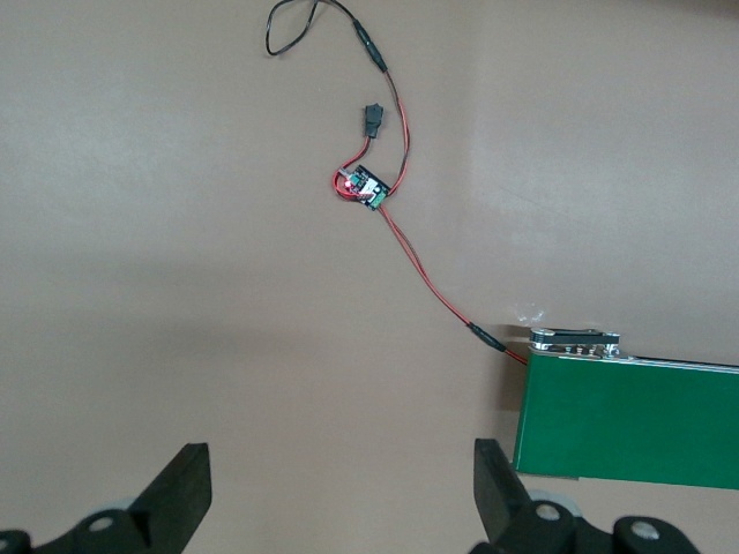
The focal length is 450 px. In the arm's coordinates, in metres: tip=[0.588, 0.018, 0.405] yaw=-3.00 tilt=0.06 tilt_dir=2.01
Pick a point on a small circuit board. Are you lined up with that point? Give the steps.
Small circuit board: pixel (363, 184)
Spot straight below the gripper: (359, 283)
Gap right in the image ≈ 0.008 m
Gap up in the image ≈ 0.123 m
Image right, in the arm's axes = (cos(yaw), sin(yaw)) = (cos(-3.00), sin(-3.00)) = (-0.990, -0.141)
Image up, in the arm's axes = (-sin(yaw), cos(yaw)) = (0.141, -0.990)
Move = gap right * image right + gap up * image up = 0.008 * (-0.990, -0.141) + 0.123 * (0.141, -0.990) = (0.009, -0.123) m
New position = tip + move = (0.588, 0.018) + (0.009, -0.123) = (0.597, -0.105) m
Length of the move = sqrt(0.009^2 + (-0.123)^2) = 0.123 m
Lined up (within 0.02 m)? 0.123 >= 0.02, so no
